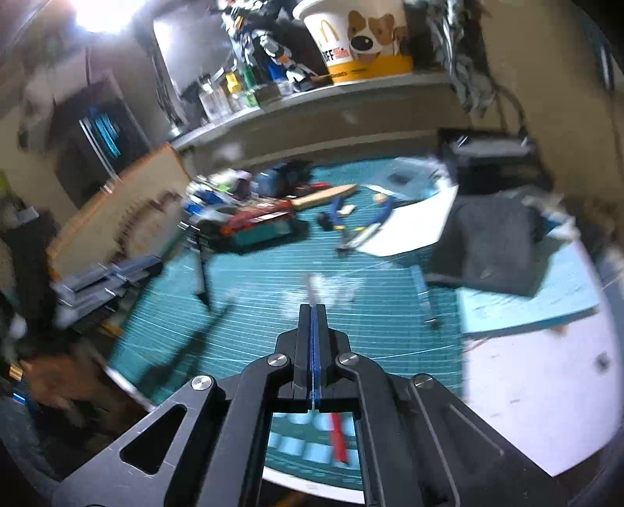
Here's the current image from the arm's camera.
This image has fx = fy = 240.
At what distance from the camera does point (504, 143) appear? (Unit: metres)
Roughly 0.222m.

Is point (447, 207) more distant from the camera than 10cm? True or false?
True

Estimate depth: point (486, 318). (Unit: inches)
Close to 5.7in.

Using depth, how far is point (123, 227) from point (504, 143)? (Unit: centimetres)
Close to 56.9cm.

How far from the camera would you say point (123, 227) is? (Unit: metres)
Estimated at 0.290m.

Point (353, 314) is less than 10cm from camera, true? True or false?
False

